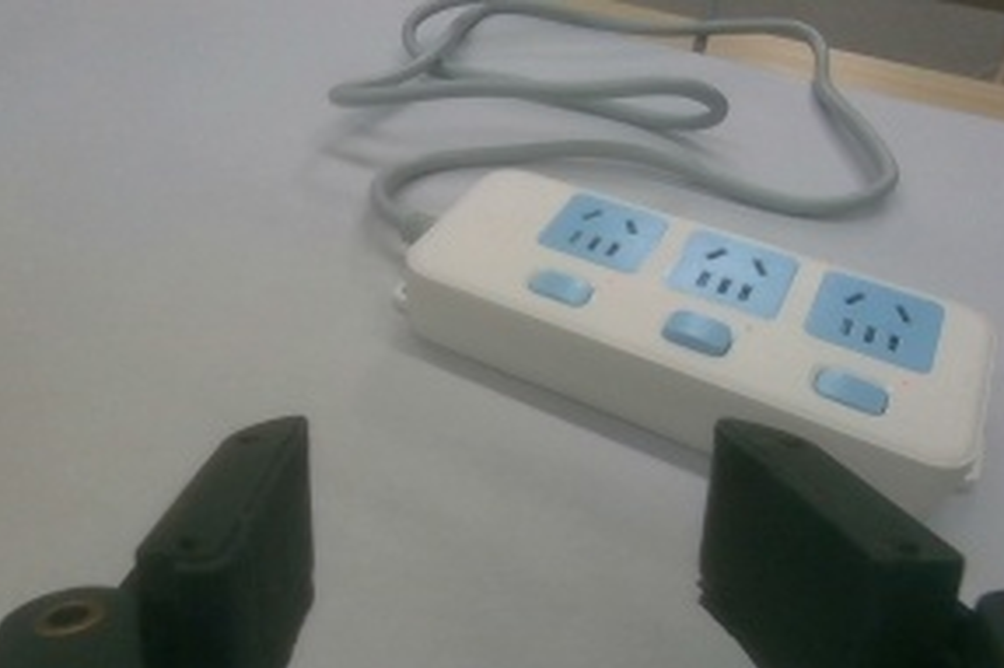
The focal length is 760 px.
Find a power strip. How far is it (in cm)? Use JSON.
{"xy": [659, 316], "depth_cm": 21.6}
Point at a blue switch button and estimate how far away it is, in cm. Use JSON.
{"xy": [841, 386], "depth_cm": 19.8}
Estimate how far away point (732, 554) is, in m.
0.093
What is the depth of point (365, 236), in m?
0.290
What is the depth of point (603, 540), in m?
0.201
